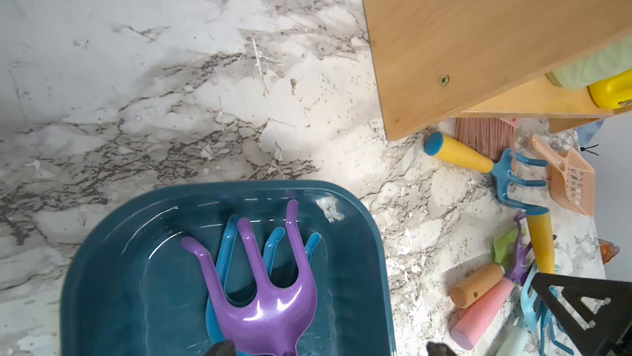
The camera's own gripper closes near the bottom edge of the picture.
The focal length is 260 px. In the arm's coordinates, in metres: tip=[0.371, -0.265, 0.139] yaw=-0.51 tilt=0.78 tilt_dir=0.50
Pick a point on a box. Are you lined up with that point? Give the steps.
Box: pixel (94, 294)
Going straight down, the gripper lands at: (267, 311)
Offset right in the image ≈ -0.088 m
Offset up in the image ≈ 0.017 m
Image right, in the arm's axes = (cos(yaw), sin(yaw)) = (cos(-0.51), sin(-0.51)) = (0.873, -0.488)
Image up, in the arm's axes = (-sin(yaw), cos(yaw)) = (0.488, 0.873)
Move = offset right × image right + offset up × image up = -0.088 × (0.873, -0.488) + 0.017 × (0.488, 0.873) = (-0.069, 0.058) m
Goal = tip + move = (0.371, -0.265) + (-0.069, 0.058) = (0.302, -0.207) m
Length of the move = √((-0.069)² + 0.058²) = 0.090 m
Lined up (within 0.02 m)? 0.090 ≥ 0.02, so no
